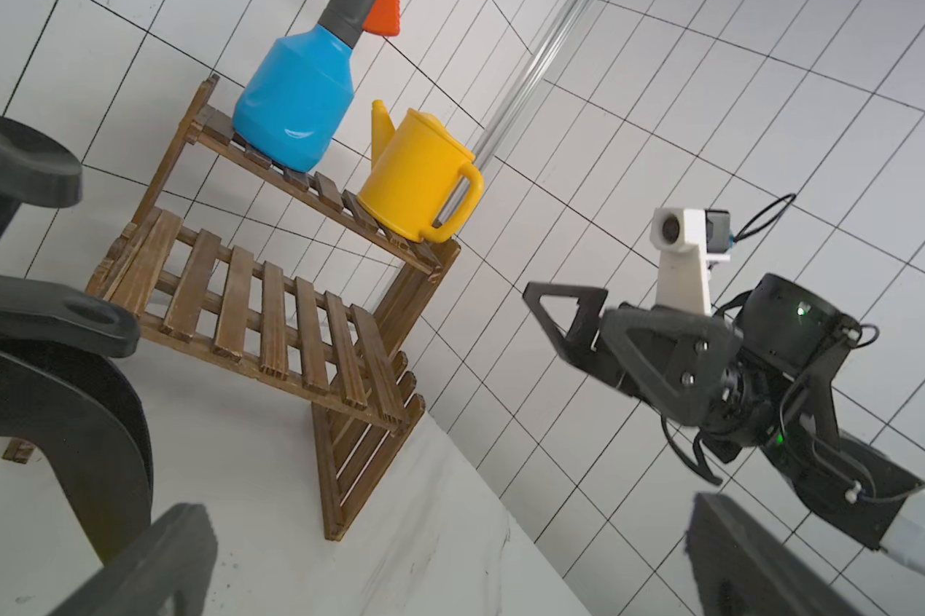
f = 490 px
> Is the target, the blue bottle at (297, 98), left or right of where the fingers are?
left
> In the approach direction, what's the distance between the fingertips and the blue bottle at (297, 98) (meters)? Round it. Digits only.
0.40
